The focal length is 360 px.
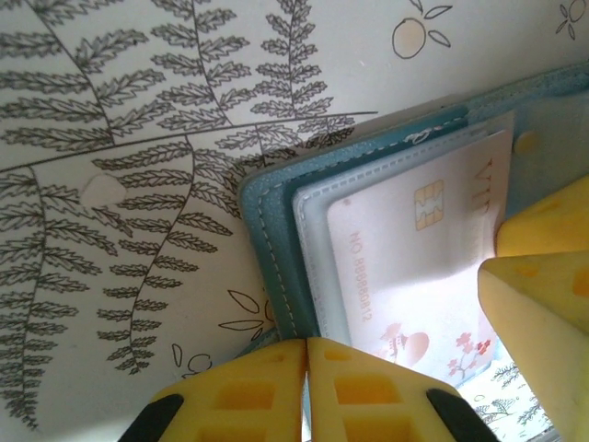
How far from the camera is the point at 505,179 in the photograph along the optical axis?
0.315 feet

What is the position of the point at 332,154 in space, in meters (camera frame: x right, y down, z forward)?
(0.007, -0.014, 0.075)

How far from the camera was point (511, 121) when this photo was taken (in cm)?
9.0

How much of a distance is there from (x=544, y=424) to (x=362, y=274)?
0.635 feet

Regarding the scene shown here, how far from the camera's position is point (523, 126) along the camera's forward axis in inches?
3.64

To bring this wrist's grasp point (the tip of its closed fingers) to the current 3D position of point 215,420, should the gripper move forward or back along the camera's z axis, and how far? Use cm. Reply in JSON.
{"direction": "back", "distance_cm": 3.6}

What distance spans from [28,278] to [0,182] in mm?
18

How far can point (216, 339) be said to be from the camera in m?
0.085

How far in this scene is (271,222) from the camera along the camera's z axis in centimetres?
7.4

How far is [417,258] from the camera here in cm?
9.1

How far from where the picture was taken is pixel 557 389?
0.070m

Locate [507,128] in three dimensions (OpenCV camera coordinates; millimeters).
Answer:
(53, -24, 90)

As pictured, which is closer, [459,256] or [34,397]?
[34,397]

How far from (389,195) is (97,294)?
64 millimetres

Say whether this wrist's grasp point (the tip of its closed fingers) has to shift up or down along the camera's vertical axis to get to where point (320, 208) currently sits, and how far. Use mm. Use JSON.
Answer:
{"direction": "up", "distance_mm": 37}

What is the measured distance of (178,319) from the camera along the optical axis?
79 millimetres

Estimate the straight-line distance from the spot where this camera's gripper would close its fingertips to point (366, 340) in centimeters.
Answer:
1.7

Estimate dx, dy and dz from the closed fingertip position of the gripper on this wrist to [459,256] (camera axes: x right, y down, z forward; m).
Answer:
(0.043, -0.025, 0.004)

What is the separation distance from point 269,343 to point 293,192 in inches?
1.68

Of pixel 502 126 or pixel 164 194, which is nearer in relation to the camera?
pixel 164 194

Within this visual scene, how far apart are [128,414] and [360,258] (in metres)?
0.066

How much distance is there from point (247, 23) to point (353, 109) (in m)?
0.027

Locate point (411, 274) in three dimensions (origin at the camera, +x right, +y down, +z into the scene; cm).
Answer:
(2.9, 1.4, 9.2)

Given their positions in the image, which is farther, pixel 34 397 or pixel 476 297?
pixel 476 297

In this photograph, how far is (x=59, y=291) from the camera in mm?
67
